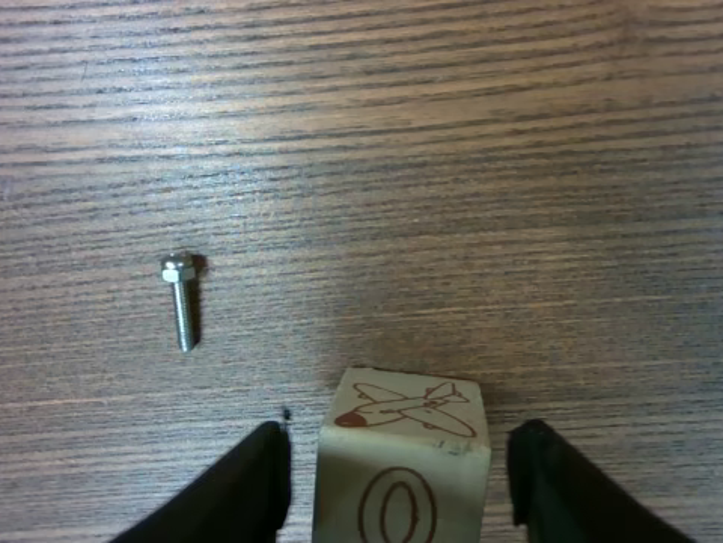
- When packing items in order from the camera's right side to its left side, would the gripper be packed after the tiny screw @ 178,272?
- no
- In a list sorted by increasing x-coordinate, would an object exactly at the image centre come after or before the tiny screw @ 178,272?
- after
